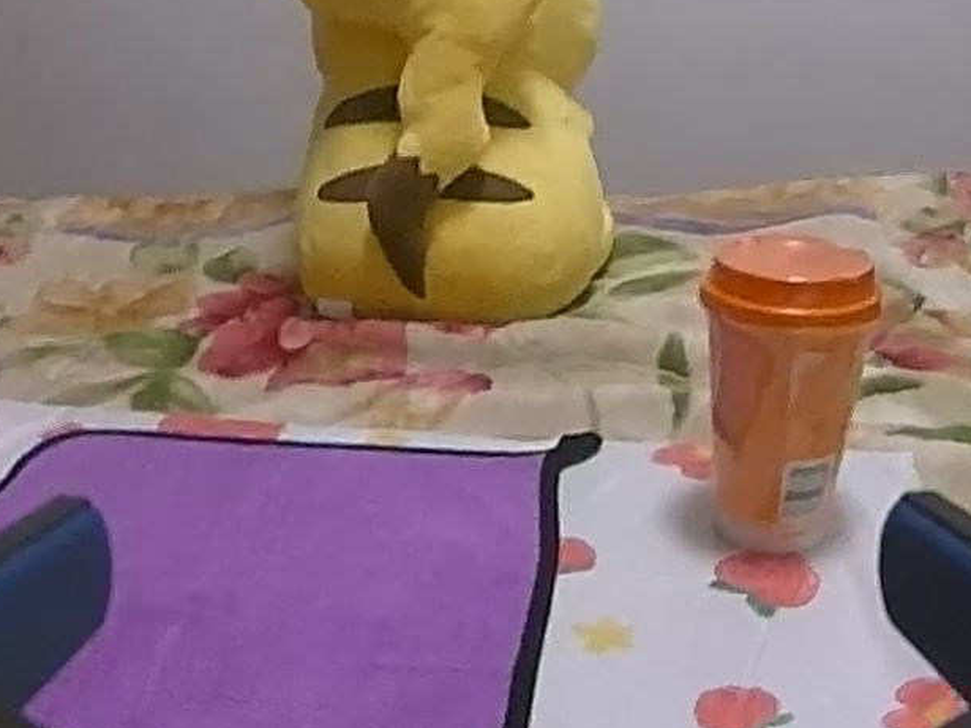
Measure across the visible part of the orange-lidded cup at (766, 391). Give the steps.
Physical size ≈ 6.6 cm
Edge pixels: (711, 391), (858, 391)
Size in the image = 858 - 711 = 147 px
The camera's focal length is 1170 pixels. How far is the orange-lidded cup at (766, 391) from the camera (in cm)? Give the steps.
Depth = focal length * physical size / size in the image = 1170 * 6.6 / 147 = 52.5 cm
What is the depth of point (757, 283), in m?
0.488
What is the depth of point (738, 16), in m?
1.803
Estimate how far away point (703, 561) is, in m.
0.515
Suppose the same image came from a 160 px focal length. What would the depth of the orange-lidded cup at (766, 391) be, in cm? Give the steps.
Depth = focal length * physical size / size in the image = 160 * 6.6 / 147 = 7.2 cm
